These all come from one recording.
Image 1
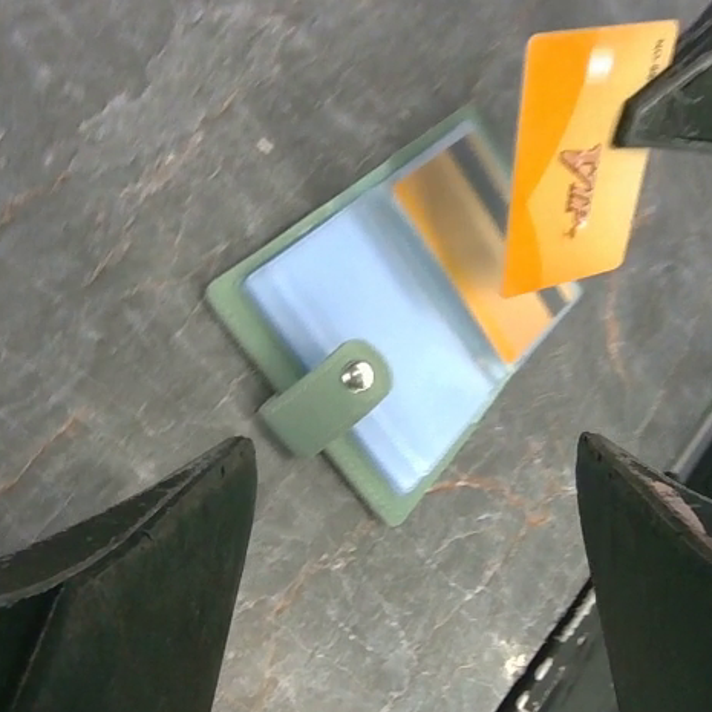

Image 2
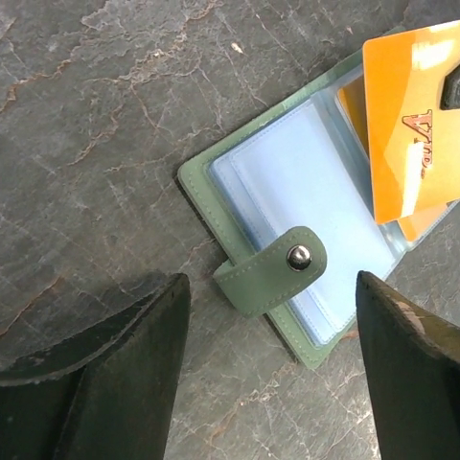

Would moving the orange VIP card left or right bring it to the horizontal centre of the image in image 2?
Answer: left
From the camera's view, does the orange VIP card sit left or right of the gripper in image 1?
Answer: right
